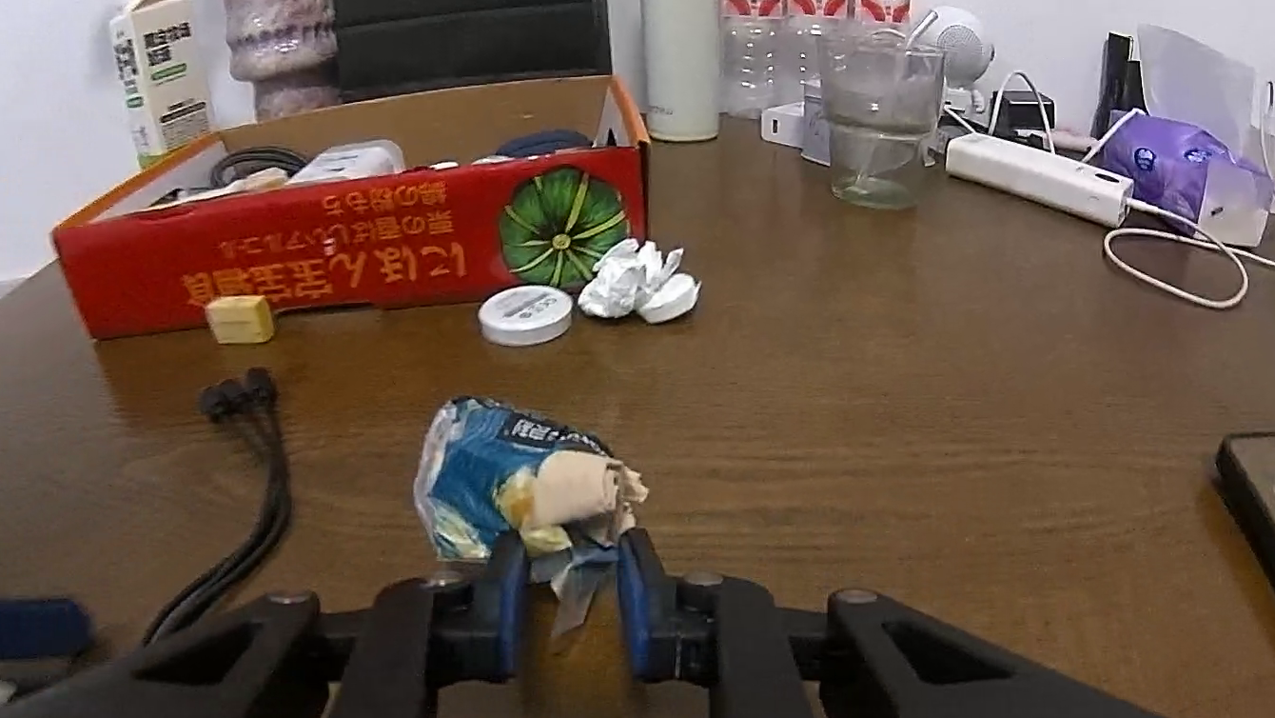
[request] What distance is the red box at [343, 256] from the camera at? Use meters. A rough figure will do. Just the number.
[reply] 0.32
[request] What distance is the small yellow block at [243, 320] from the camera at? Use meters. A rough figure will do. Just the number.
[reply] 0.31
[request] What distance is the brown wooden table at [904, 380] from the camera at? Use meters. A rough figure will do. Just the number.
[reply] 0.26
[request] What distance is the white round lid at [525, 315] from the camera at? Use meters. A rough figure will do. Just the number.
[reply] 0.30
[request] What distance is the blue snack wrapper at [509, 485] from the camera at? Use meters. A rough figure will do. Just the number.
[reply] 0.14
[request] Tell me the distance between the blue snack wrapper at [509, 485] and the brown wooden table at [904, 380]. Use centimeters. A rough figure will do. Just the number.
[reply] 18
